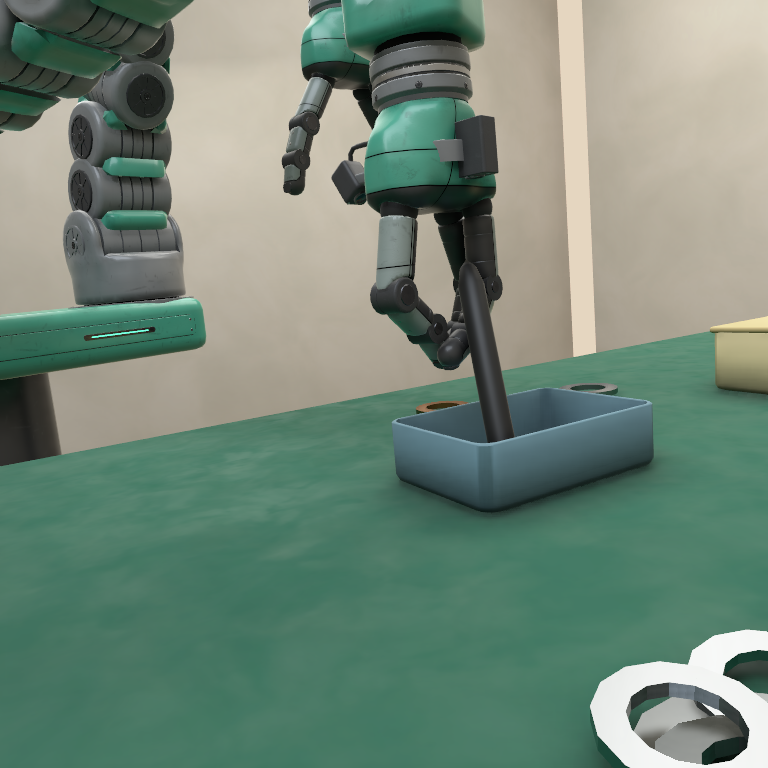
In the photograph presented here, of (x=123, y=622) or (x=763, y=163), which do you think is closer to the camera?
(x=123, y=622)

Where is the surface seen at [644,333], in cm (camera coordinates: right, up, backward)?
(95.5, 18.5, -253.6)

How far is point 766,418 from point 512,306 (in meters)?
2.304

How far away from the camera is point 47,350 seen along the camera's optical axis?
2.944ft

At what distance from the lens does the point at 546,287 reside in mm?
2876

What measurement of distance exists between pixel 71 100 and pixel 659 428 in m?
1.939

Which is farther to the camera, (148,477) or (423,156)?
(148,477)

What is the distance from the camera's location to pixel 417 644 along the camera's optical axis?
0.827ft

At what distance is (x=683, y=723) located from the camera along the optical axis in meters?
0.184

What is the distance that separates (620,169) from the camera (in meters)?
2.513

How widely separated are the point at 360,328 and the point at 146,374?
2.451 feet

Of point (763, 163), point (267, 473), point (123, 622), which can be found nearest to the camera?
point (123, 622)

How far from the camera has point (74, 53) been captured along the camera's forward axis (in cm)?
51.2

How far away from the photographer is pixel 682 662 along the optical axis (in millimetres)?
227

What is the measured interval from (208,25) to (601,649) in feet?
7.443

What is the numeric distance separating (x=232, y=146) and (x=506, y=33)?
4.019ft

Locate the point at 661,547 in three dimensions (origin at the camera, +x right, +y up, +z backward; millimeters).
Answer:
(126, -74, -315)

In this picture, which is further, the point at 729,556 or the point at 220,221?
the point at 220,221

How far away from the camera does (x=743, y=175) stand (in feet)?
6.985

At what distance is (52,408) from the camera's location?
100.8cm

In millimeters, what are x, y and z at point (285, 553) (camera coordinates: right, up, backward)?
(-49, -85, -348)

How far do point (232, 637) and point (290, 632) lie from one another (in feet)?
0.074

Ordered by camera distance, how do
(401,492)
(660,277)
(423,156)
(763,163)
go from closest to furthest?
(423,156)
(401,492)
(763,163)
(660,277)
